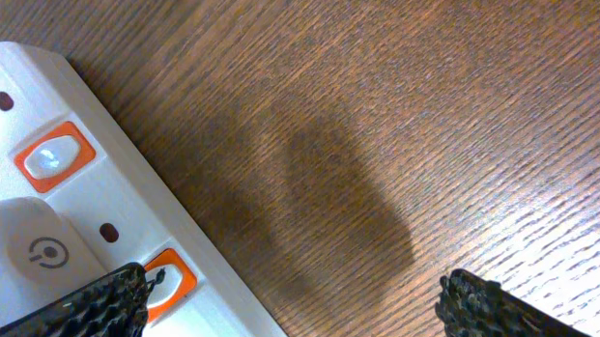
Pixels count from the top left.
For this image, is the spot at (x=492, y=233) less than 5 cm away from the camera?
No.
Let me know the depth of the spot at (x=508, y=126). Answer in centimetres. Answer in a sentence.
The spot at (x=508, y=126) sits 10.4 cm from the camera.
camera to the spot at (x=511, y=137) distance pls
Answer in centimetres. Answer in a sentence.
The depth of the spot at (x=511, y=137) is 10.4 cm.
The spot at (x=141, y=301) vs the spot at (x=352, y=300): is the first one nearer the camera?
Yes.
What's the range from the camera to the spot at (x=160, y=226) (centimetres)? Answer in a sentence.
The distance between the lens and the spot at (x=160, y=226) is 10.4 cm.
